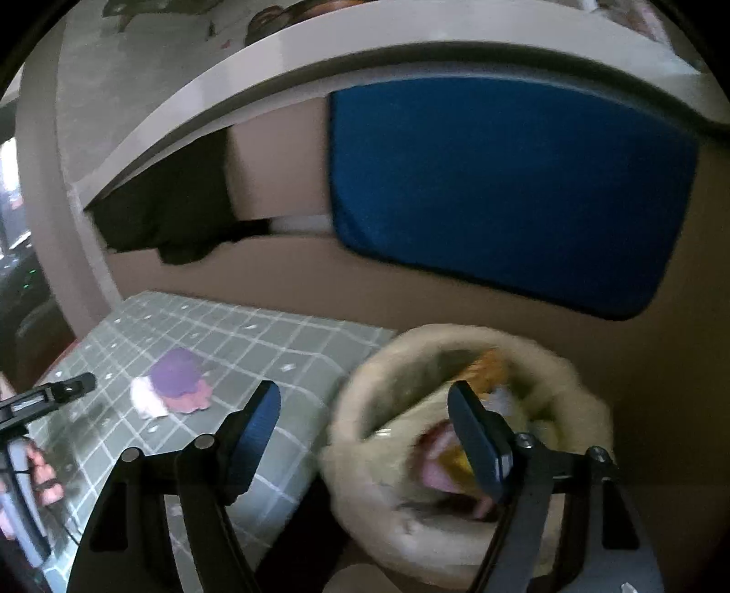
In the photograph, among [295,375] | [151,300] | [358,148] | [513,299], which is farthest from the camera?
[151,300]

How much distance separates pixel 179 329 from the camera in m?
0.390

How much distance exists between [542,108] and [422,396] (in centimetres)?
29.8

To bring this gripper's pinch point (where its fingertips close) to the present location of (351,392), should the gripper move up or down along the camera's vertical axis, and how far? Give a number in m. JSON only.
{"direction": "down", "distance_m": 0.036}

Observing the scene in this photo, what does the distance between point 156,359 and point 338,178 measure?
35.3 centimetres

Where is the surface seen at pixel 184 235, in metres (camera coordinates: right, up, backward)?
(-0.272, 0.110, -0.358)

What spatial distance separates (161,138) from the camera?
0.273 meters

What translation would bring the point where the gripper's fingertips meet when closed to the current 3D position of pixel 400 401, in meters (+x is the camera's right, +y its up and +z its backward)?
(0.037, -0.057, -0.137)

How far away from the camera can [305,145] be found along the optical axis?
24.7 centimetres

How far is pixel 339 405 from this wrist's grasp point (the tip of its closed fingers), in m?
0.107

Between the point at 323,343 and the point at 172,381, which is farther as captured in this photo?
the point at 323,343

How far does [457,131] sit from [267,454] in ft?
1.035

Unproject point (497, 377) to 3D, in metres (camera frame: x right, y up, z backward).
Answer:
(0.135, -0.070, -0.253)

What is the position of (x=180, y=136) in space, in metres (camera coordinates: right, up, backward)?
(-0.266, 0.250, -0.289)

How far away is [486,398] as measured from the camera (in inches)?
8.99

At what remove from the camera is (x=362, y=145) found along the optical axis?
8.73 inches

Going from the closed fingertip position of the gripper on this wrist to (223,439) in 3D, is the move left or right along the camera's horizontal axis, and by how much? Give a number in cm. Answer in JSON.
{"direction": "left", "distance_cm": 4.4}

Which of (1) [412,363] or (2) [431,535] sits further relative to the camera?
(1) [412,363]

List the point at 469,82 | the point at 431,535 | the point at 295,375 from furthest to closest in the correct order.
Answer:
the point at 295,375
the point at 469,82
the point at 431,535

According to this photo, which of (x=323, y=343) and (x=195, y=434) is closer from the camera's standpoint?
(x=195, y=434)

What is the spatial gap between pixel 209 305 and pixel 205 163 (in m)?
0.248

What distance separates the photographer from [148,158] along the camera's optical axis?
13.30 inches

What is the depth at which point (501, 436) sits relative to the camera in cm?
7.3

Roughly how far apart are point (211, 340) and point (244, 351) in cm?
7.1

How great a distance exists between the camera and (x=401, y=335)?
27.9cm

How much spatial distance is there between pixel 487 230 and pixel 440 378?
15.7 cm

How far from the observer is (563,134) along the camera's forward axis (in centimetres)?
15.0
